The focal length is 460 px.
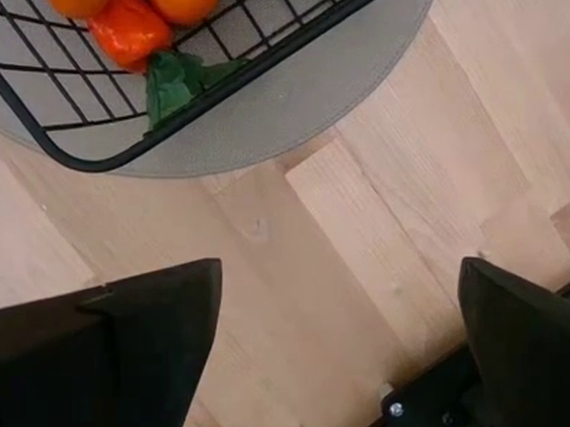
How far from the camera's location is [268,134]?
307mm

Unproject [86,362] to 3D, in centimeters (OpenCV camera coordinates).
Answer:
(-2.4, 1.8, 5.6)

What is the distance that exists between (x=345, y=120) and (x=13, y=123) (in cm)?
21.3

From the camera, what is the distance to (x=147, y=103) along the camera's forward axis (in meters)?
0.280

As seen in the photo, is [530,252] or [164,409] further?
[530,252]

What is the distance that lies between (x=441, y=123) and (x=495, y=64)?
5.5cm

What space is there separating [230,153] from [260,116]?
0.103 ft

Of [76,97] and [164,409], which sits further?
[76,97]

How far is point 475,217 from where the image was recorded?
327mm

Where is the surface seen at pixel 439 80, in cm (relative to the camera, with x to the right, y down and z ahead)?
(10.6, -9.1, 31.1)

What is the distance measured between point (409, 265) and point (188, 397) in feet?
0.863

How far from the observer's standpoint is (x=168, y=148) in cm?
30.4

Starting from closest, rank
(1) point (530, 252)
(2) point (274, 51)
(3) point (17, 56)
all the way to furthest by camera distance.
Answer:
(2) point (274, 51) → (3) point (17, 56) → (1) point (530, 252)

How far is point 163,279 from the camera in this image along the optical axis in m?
0.091

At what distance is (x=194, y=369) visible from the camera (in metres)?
0.090

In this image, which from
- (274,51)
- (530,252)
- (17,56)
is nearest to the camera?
(274,51)

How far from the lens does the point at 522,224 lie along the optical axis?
1.085 feet

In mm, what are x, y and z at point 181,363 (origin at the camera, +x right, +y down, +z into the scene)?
(-18, 27, 84)

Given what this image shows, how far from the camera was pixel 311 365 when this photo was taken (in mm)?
334

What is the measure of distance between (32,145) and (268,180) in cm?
15.3

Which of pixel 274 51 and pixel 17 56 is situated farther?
pixel 17 56

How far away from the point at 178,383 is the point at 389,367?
11.25 inches

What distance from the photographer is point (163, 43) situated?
0.263 metres
